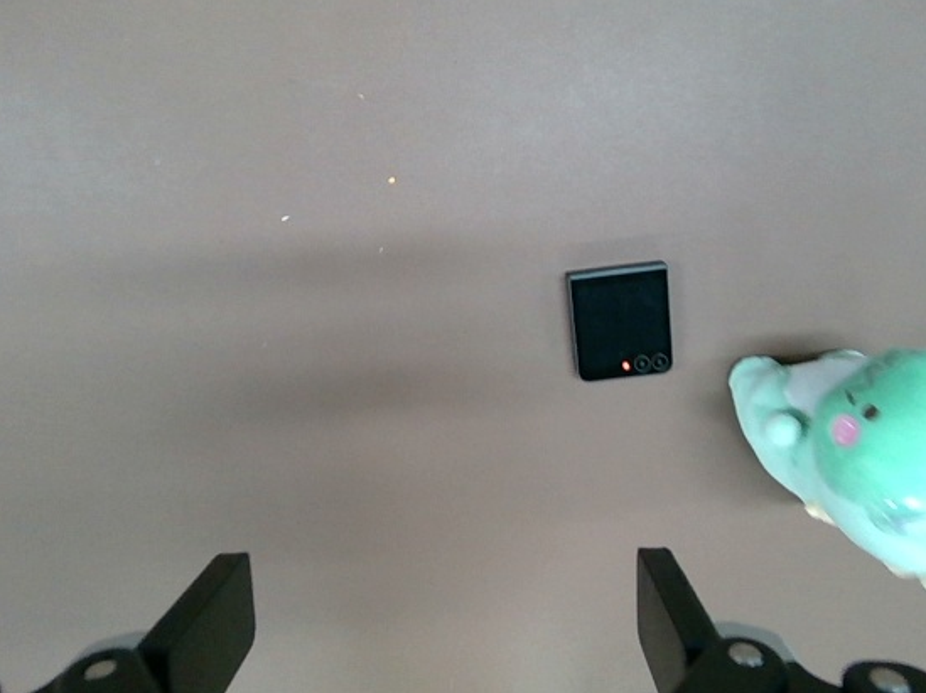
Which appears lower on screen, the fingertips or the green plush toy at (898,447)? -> The fingertips
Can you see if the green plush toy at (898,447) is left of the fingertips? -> Nope
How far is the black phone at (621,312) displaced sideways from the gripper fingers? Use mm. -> 111 to the right
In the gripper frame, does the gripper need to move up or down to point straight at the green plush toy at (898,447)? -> down
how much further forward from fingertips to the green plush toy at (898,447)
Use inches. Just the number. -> 6.5
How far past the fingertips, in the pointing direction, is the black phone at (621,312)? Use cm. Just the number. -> 31.6
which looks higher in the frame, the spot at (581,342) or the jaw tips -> The spot at (581,342)
